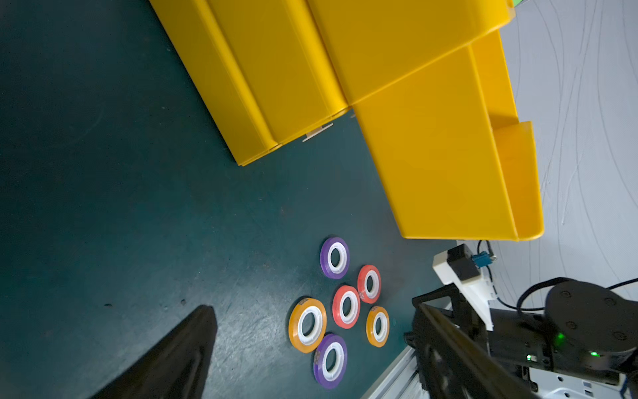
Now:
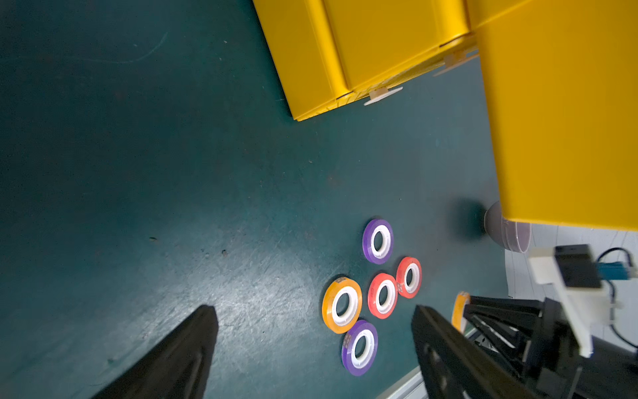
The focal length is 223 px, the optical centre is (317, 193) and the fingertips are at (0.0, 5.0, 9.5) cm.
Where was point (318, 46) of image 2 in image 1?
[246, 109]
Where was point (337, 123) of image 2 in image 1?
[282, 159]
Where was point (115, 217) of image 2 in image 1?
[65, 293]
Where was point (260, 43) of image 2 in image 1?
[198, 103]
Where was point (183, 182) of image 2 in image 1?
[133, 245]
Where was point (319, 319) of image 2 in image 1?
[287, 343]
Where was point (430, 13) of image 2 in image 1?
[319, 94]
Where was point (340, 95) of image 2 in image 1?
[271, 147]
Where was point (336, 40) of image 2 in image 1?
[259, 105]
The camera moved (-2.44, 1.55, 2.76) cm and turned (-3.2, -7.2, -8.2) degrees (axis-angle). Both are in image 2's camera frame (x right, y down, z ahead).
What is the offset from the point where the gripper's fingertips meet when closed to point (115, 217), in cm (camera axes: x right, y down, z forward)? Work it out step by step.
Same point in image 1: (65, 293)
Lens distortion: small, but non-square pixels can throw off triangulation
Depth by eye: about 13.8 cm
Right of the camera = (x - centre x) * depth / focal length = (115 - 317) * 13.8 / 223 = -12.5 cm
Down from the camera = (y - centre y) * depth / focal length = (217 - 193) * 13.8 / 223 = 1.5 cm
Offset = (right, down, depth) - fingertips = (-12.5, 1.5, 13.8) - (0.0, 5.0, 9.5) = (-12.5, -3.5, 4.3) cm
Between the fingers? no
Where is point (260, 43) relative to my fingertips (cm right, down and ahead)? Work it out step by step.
Same point in image 1: (198, 103)
Lens distortion: small, but non-square pixels can throw off triangulation
Depth by eye: about 19.5 cm
Right of the camera: about -5.0 cm
Down from the camera: about -12.3 cm
Offset = (right, down, depth) - fingertips = (-5.0, -12.3, 19.5) - (0.0, 5.0, 9.5) = (-5.0, -17.3, 10.0) cm
Between the fingers? no
